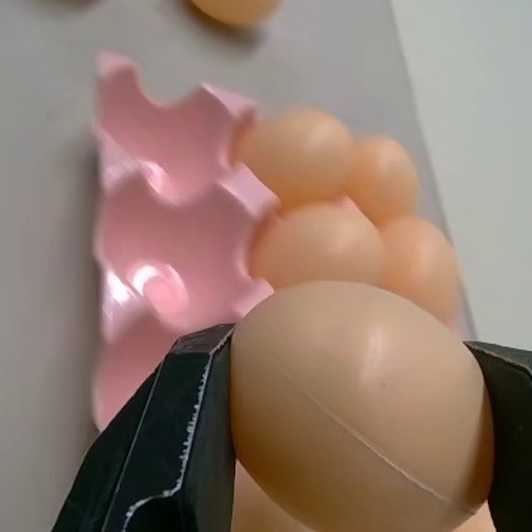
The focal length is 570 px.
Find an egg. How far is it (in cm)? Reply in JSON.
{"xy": [362, 428], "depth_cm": 7.8}
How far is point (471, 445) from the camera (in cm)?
8.2
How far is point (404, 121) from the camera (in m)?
0.344
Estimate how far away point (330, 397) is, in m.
0.079
